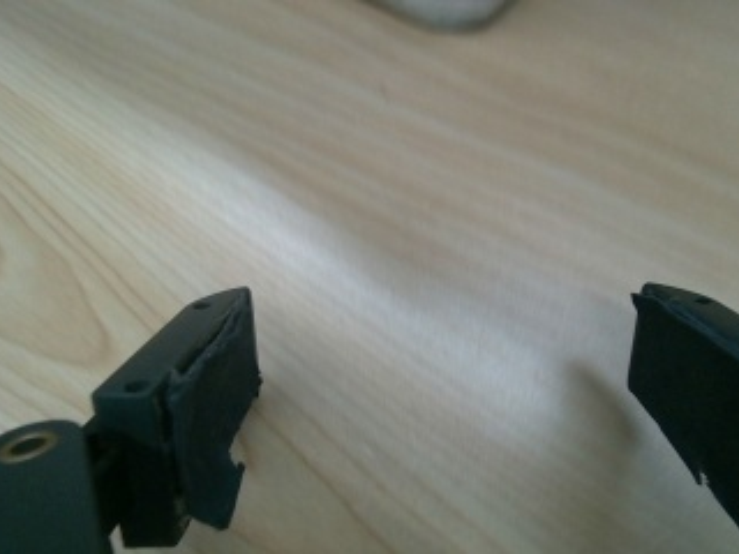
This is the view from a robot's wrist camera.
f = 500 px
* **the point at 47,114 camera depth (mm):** 145
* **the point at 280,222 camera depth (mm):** 126
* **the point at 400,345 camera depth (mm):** 110
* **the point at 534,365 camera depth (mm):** 107
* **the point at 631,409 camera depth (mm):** 102
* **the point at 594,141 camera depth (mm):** 138
